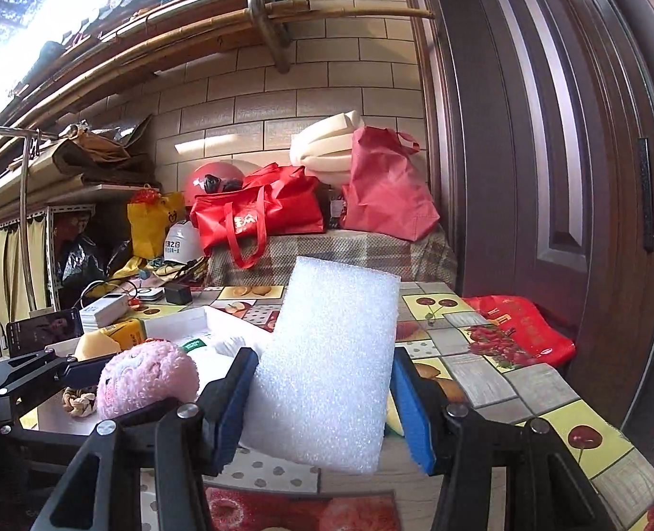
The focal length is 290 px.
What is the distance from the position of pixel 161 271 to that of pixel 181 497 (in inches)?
41.64

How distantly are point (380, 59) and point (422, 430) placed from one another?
4.490ft

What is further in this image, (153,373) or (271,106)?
(271,106)

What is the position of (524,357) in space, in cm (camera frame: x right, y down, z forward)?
(26.3, 12.0, 31.4)

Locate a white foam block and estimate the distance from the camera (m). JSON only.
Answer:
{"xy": [331, 373], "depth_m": 0.103}

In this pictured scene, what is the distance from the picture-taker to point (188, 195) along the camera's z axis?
0.975m

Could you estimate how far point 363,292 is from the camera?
128 millimetres

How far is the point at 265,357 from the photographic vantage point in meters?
0.111

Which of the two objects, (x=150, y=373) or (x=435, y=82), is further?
(x=435, y=82)

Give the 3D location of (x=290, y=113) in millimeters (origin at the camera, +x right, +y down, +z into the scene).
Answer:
(-148, -636, 1104)

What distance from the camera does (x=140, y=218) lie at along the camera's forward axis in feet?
3.012

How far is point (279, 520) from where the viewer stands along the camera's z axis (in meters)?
0.140

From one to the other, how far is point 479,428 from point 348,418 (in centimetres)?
4.6

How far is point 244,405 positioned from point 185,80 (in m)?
1.516

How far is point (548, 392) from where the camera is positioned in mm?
236

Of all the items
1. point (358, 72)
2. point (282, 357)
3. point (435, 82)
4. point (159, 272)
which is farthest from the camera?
point (358, 72)

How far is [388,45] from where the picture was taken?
3.350 feet

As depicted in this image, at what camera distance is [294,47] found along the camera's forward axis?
104.7 cm
